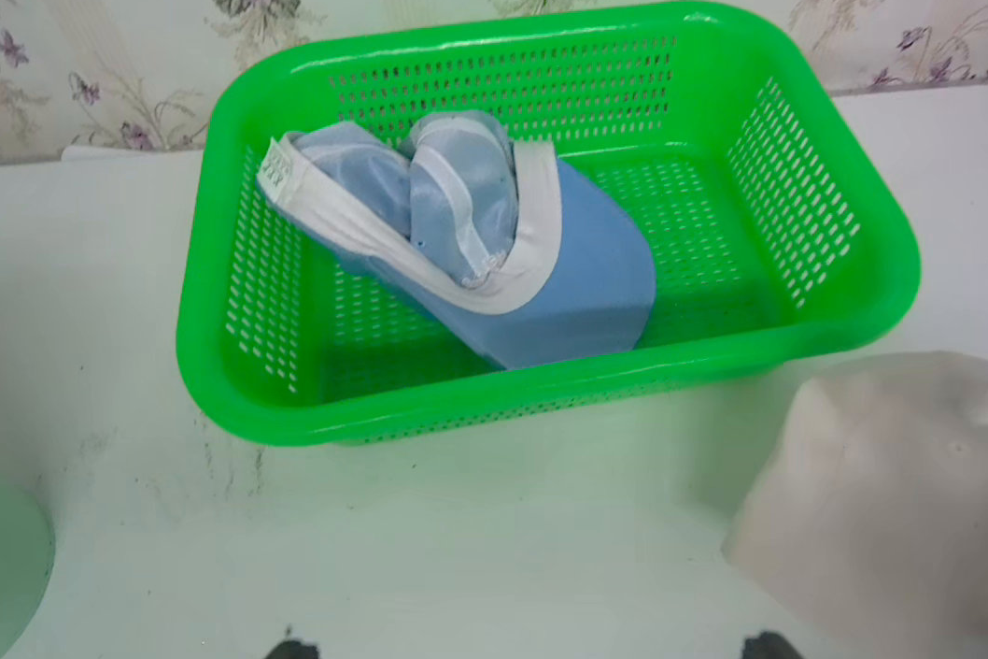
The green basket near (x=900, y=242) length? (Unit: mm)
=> 374 mm
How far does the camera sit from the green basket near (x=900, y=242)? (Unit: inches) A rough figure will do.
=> 13 in
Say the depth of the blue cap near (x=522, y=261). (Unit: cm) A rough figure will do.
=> 42 cm
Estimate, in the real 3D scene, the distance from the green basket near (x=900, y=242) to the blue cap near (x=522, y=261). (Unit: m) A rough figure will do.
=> 0.22 m
